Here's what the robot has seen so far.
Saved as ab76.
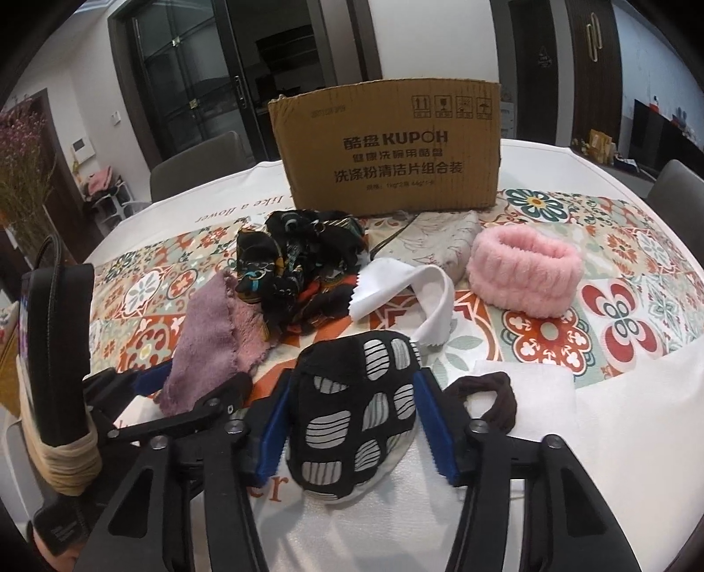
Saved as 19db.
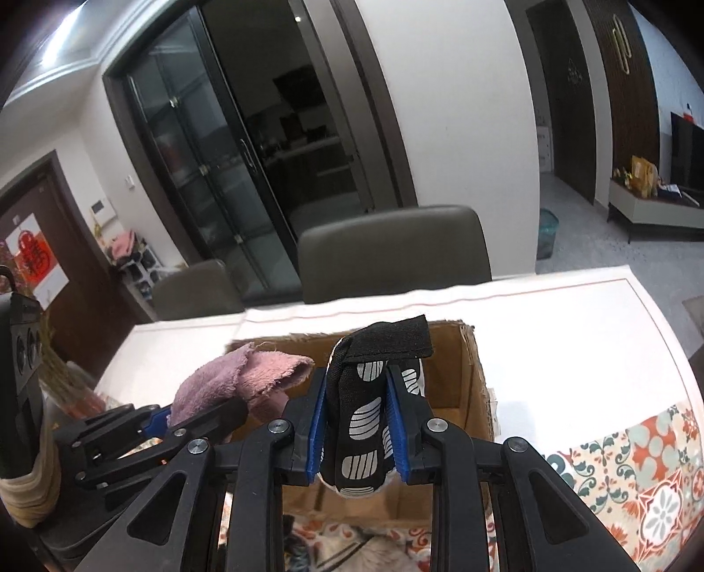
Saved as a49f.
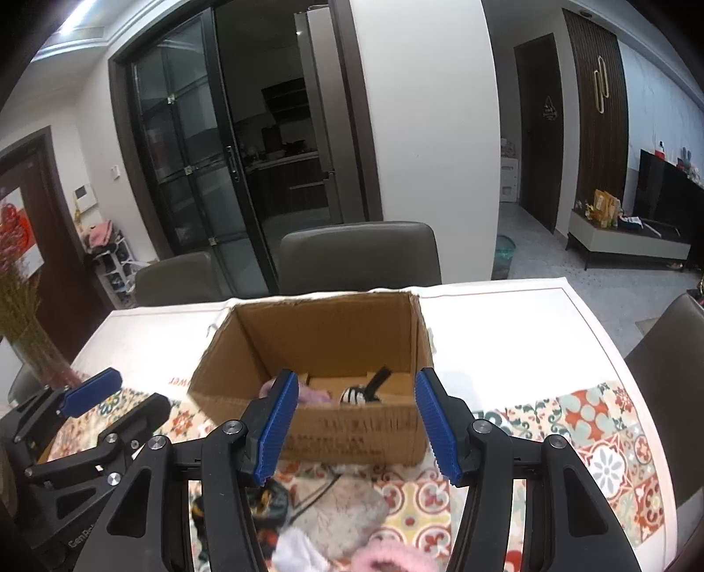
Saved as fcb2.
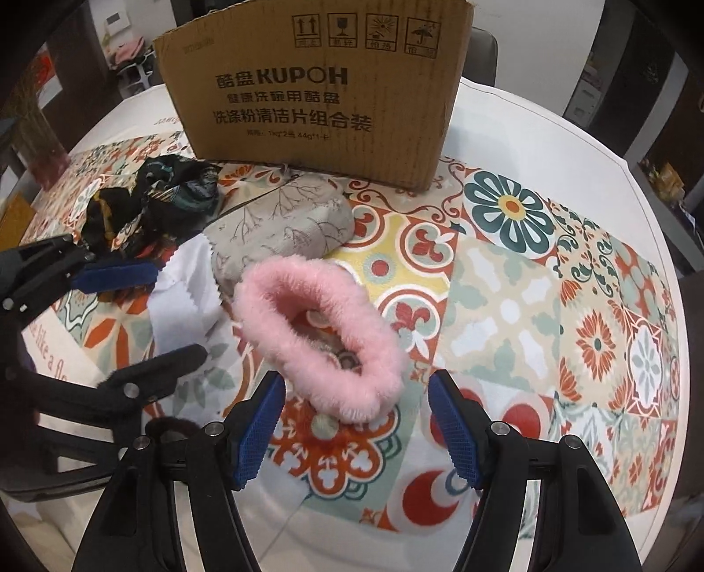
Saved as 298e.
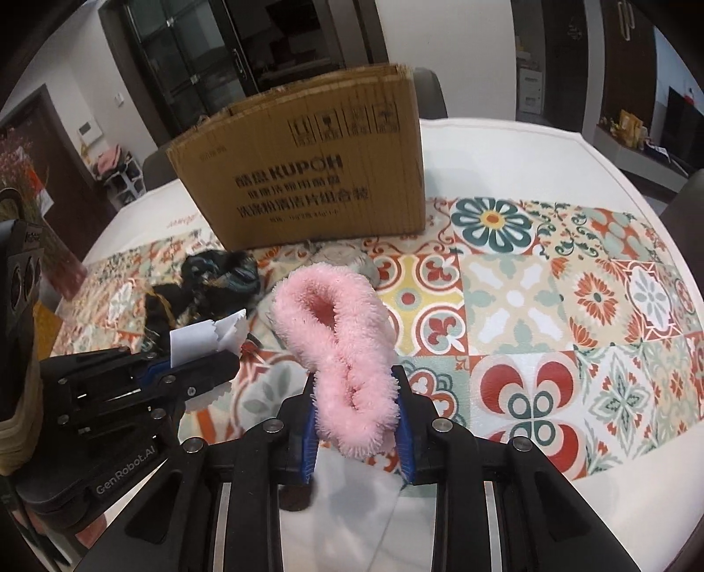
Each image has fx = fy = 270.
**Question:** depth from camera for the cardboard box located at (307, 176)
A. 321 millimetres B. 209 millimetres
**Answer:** B. 209 millimetres

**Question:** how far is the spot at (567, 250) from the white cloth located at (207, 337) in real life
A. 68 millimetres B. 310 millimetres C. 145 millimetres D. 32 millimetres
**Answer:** B. 310 millimetres

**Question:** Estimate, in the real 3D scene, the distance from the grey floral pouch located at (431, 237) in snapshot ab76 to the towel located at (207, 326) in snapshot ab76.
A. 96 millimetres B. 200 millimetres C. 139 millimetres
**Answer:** B. 200 millimetres

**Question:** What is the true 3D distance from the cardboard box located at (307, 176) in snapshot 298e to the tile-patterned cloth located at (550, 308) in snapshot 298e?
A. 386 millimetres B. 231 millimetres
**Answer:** B. 231 millimetres

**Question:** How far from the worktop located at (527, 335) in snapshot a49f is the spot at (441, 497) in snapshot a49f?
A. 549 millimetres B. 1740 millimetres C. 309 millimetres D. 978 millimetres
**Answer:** C. 309 millimetres

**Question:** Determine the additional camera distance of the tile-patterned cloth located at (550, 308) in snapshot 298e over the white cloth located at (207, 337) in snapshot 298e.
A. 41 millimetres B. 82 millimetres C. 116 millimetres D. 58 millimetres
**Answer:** D. 58 millimetres

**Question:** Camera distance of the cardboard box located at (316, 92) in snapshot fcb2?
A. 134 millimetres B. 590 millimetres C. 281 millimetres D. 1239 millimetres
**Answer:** A. 134 millimetres

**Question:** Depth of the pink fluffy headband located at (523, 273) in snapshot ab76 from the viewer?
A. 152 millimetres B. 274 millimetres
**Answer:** A. 152 millimetres

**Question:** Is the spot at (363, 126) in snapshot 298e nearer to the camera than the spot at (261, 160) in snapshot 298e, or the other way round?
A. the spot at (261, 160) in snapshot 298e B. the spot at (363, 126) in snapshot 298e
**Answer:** B. the spot at (363, 126) in snapshot 298e

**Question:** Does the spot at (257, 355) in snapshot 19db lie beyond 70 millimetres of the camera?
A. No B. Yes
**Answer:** B. Yes

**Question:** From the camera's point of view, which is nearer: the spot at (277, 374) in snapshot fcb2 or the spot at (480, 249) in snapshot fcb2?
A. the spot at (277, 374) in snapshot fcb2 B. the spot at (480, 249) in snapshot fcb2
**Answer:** A. the spot at (277, 374) in snapshot fcb2

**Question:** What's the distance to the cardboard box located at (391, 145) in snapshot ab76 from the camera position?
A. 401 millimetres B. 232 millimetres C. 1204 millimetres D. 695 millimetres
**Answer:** B. 232 millimetres

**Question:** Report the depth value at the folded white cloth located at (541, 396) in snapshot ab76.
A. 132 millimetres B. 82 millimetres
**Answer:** A. 132 millimetres

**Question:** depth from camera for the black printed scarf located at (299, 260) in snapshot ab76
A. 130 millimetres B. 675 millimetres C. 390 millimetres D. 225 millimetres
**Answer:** D. 225 millimetres

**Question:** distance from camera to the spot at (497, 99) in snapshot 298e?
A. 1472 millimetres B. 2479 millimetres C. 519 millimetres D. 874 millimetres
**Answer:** D. 874 millimetres

